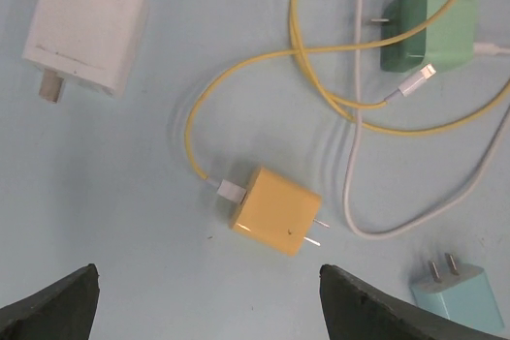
1. If the image centre were the origin and the x-axis pointed right, would the green charger @ (445, 46)'s x value be positive or negative?
positive
2. If the picture stays fixed, which way must the frame move to put the green charger @ (445, 46) in the centre, right or left?
right
